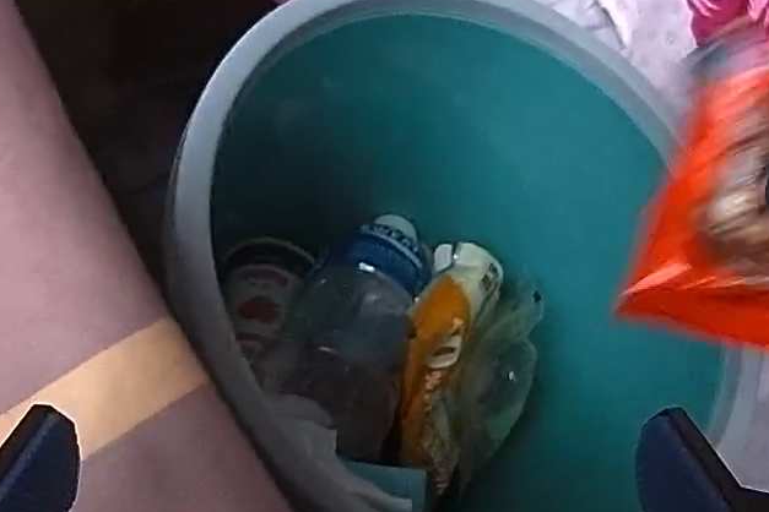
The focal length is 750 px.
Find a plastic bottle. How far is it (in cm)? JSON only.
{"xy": [342, 347], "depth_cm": 32.7}
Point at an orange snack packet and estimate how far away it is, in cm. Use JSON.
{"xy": [716, 268], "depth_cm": 16.2}
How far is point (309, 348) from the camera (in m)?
0.330
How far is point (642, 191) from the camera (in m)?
0.329
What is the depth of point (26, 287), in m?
0.137
